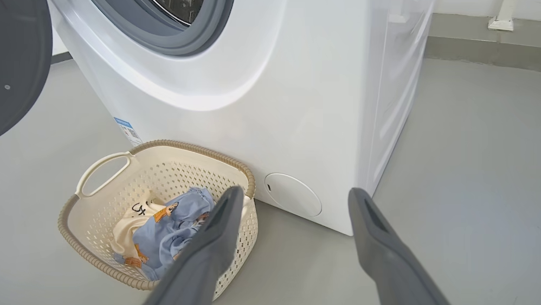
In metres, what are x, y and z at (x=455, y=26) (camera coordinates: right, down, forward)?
(0.605, -0.411, 0.818)

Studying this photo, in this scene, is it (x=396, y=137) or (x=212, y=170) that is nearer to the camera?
(x=212, y=170)

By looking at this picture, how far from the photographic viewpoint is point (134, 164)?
0.505m

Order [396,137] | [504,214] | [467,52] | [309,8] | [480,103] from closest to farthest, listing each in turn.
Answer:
[309,8] → [504,214] → [396,137] → [480,103] → [467,52]

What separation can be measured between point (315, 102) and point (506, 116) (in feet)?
1.954

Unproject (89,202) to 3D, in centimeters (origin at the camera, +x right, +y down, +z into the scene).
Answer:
(-29.6, 8.2, 45.1)

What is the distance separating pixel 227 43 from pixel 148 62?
0.182 m

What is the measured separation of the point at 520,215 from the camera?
40.8 cm

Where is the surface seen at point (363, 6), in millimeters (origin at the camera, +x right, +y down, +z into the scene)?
(69, -109, 192)

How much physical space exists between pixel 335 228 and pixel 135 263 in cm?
33.0

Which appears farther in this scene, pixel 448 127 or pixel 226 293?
pixel 448 127

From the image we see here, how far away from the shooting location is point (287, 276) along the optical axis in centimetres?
41.6

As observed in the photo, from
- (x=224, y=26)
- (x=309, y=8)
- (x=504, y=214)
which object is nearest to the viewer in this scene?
(x=309, y=8)

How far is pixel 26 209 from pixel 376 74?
2.663 ft

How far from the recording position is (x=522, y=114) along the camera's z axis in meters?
0.580

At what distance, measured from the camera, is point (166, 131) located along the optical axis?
522 millimetres

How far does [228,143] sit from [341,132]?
202 mm

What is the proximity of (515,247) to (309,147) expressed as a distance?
14.23 inches

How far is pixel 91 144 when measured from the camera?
807mm

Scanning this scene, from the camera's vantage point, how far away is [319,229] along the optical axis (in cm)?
46.3

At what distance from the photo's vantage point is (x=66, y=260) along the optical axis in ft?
1.688

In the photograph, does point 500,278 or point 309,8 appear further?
point 500,278

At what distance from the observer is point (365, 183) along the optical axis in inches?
14.42
